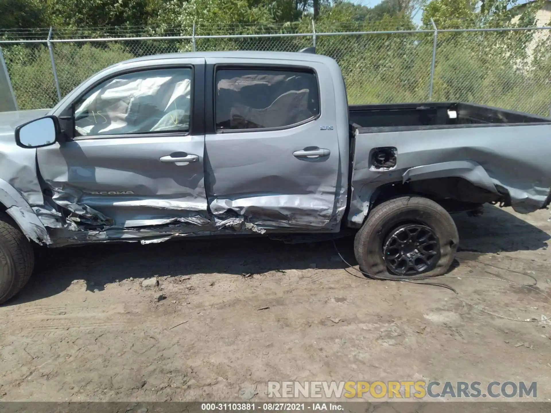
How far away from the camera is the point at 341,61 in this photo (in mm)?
9953

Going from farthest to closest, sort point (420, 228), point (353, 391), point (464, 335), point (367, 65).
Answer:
point (367, 65) → point (420, 228) → point (464, 335) → point (353, 391)

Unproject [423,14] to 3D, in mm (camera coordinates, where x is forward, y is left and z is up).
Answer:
(20938, -7387, 9593)

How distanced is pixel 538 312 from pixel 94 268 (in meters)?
4.13

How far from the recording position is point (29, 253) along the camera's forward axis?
12.0 ft

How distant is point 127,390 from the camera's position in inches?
108

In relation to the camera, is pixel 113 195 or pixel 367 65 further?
pixel 367 65

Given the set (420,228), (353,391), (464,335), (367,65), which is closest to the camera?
(353,391)

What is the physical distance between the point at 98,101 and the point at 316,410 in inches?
115

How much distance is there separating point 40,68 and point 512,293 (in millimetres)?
10536

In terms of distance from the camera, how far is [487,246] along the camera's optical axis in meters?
4.68

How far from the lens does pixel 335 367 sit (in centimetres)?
290

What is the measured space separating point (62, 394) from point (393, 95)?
9160 mm

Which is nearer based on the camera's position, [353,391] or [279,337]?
[353,391]

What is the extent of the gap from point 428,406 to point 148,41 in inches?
456

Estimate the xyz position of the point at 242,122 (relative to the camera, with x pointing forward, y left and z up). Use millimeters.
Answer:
(3596, 287, 725)

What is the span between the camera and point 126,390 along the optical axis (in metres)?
2.75

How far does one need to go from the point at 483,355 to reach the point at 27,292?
3.91 m

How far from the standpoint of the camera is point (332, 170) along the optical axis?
11.8 ft

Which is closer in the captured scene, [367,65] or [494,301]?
[494,301]

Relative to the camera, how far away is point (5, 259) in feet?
11.5

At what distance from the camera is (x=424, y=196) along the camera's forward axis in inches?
163

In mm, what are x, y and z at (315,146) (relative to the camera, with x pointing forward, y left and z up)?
(3574, -344, 508)
